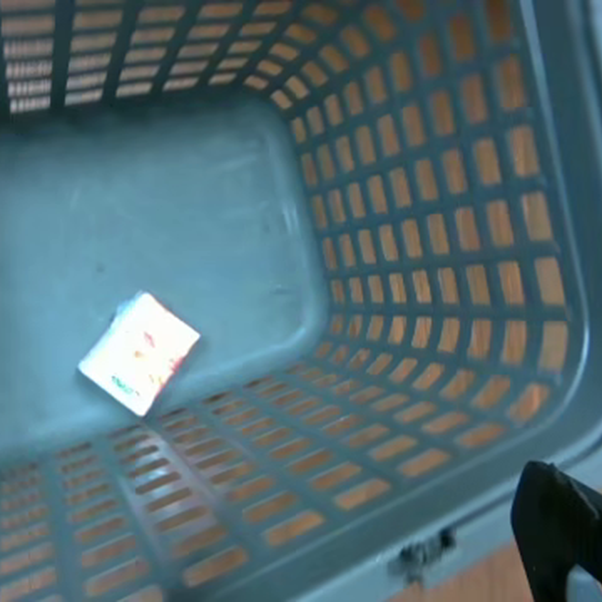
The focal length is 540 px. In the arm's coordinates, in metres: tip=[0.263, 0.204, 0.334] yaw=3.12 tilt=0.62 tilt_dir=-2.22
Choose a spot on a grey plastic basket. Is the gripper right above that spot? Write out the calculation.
Grey plastic basket: at (336, 168)
Spot straight below the gripper: (70, 359)
Error right in the image ~ 0.186 m
Error up in the image ~ 0.145 m
Image right, in the arm's axes = (cos(yaw), sin(yaw)) = (cos(3.12), sin(3.12)) = (-1.000, 0.022)
Image up, in the arm's axes = (-sin(yaw), cos(yaw)) = (-0.022, -1.000)
Move = error right * image right + error up * image up = 0.186 * (-1.000, 0.022) + 0.145 * (-0.022, -1.000) = (-0.189, -0.141) m
Target = tip + move = (0.263, 0.204) + (-0.189, -0.141) = (0.074, 0.063) m
Distance to move = sqrt((-0.189)**2 + (-0.141)**2) = 0.236 m
Lined up (within 0.02 m)? 0.236 >= 0.02, so no
